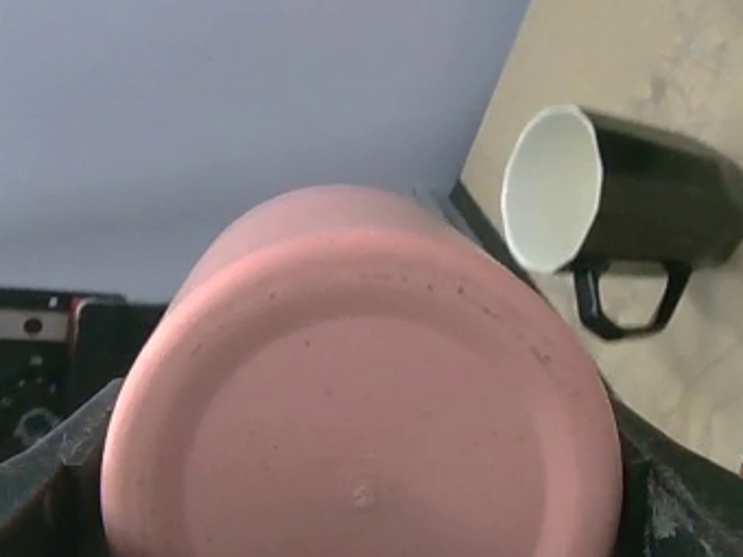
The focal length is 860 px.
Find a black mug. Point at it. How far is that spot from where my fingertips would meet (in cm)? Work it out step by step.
Where the fingertips would meet: at (359, 391), depth ≈ 15.0 cm
Black mug: at (647, 212), depth ≈ 41.3 cm
Forward = object depth - fingertip depth = 41.3 - 15.0 = 26.3 cm
Right of the fingertips ≈ 13.7 cm
Down from the fingertips ≈ -5.8 cm
Straight-line distance = √(forward² + right² + down²) = √(26.3² + 13.7² + (-5.8)²) = 30.2 cm
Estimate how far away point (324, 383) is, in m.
0.098
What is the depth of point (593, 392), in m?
0.100
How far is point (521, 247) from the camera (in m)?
0.456
